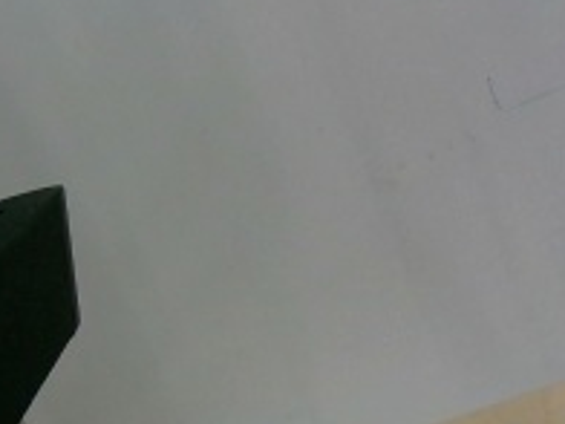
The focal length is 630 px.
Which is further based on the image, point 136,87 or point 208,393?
point 208,393

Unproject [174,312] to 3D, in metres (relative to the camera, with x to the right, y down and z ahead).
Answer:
(-0.056, 0.052, 0.332)

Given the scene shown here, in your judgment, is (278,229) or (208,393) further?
(208,393)

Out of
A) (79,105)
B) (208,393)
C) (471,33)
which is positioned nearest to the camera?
(471,33)

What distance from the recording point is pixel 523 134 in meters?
0.298

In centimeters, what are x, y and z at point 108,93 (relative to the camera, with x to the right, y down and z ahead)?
(-8.6, -5.9, 30.8)

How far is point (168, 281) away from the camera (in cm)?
32.8

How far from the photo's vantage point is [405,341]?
1.071ft

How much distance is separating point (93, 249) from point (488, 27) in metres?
0.225

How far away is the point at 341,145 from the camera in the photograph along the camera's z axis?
306 mm

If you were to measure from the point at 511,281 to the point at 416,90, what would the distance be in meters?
0.108

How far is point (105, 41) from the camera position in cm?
30.2

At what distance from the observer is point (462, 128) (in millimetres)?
300

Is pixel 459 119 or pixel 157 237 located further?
pixel 157 237

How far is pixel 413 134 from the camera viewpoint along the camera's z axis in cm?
30.2

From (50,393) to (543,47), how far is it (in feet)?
1.015

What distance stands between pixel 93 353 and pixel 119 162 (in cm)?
10.4

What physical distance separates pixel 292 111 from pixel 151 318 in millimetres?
131

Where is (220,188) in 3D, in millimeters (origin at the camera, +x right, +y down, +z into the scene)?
(-31, -12, 315)

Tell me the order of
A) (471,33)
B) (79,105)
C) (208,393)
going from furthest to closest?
(208,393)
(79,105)
(471,33)

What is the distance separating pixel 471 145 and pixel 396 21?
70mm

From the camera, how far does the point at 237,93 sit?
304 millimetres

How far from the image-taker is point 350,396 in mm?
336
